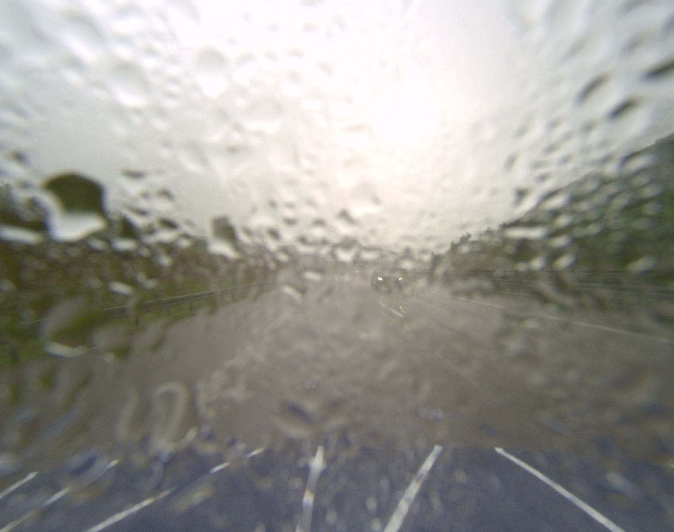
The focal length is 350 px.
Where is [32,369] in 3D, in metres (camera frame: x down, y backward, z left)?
(1.95, -6.23, 5.77)

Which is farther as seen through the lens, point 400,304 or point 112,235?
point 112,235

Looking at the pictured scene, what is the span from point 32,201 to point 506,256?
77656 mm

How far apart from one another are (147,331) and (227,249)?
5316 centimetres

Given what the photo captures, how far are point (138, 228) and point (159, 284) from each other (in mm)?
6139

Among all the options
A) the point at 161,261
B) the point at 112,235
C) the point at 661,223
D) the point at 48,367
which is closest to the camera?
the point at 48,367

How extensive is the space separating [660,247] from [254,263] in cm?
5064

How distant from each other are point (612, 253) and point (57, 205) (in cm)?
5472

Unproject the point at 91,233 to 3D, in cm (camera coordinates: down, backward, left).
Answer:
(-199, -2085, 1530)

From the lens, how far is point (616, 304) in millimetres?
12849

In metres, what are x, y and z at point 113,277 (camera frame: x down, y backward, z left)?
(0.62, -17.08, 11.43)

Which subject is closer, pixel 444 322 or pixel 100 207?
pixel 444 322

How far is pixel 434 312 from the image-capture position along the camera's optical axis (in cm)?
1250

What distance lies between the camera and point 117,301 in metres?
14.9

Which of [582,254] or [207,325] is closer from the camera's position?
[207,325]

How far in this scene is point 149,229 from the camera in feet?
77.9

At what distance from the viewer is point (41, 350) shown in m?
8.65

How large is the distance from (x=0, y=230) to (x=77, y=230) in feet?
15.1

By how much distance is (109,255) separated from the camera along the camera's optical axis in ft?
67.5

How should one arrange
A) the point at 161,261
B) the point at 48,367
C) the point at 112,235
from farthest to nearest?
the point at 161,261 → the point at 112,235 → the point at 48,367

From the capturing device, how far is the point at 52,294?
1240cm

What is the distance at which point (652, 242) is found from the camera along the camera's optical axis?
39281mm

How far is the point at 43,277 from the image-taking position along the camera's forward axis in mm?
13492
